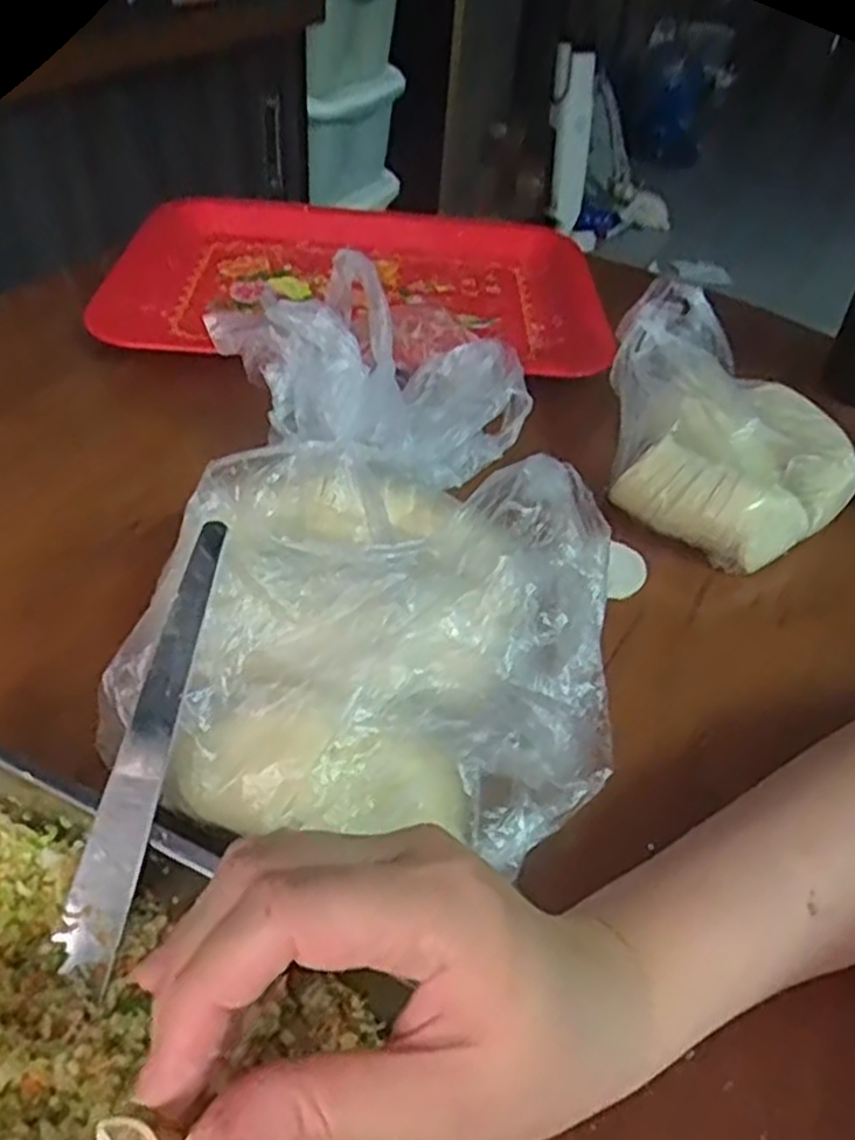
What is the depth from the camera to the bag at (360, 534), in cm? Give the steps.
Edges: (352, 251), (352, 836)
True size across the line of sight ≈ 24.6 cm
Size in pixels = 836 - 251 = 585 px
Focal length ≈ 820 px
Depth = focal length · true size / size in pixels = 820 · 24.6 / 585 = 34.5 cm
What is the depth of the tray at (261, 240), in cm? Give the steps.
Edges: (87, 305), (615, 337)
True size across the line of sight ≈ 41.7 cm
Size in pixels = √((615 - 87)² + (337 - 305)²) = 529 px
Depth = focal length · true size / size in pixels = 820 · 41.7 / 529 = 64.6 cm
